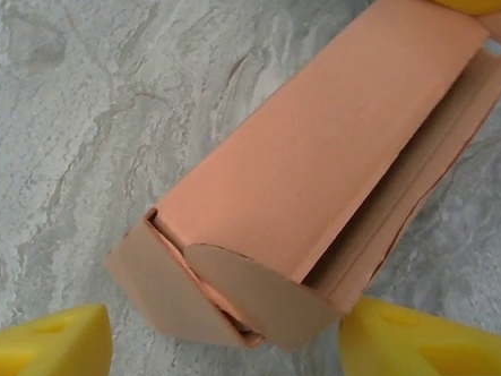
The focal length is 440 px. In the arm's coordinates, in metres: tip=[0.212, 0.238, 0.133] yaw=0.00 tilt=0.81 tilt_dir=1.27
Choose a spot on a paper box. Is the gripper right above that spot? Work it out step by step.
Paper box: at (267, 244)
Spot straight below the gripper: (148, 312)
Gap right in the picture ~ 0.008 m
Gap up in the picture ~ 0.016 m
Picture right, in the arm's axes = (cos(yaw), sin(yaw)) = (cos(0.00), sin(0.00)) = (1.000, 0.000)
Picture up, in the arm's axes = (-sin(yaw), cos(yaw)) = (0.000, 1.000)
Move = gap right * picture right + gap up * picture up = 0.008 * (1.000, 0.000) + 0.016 * (0.000, 1.000) = (0.008, 0.016) m
Goal = tip + move = (0.212, 0.238) + (0.008, 0.016) = (0.220, 0.254) m
Distance to move = sqrt(0.008**2 + 0.016**2) = 0.018 m
Lined up (within 0.02 m)? 0.018 < 0.02, so yes
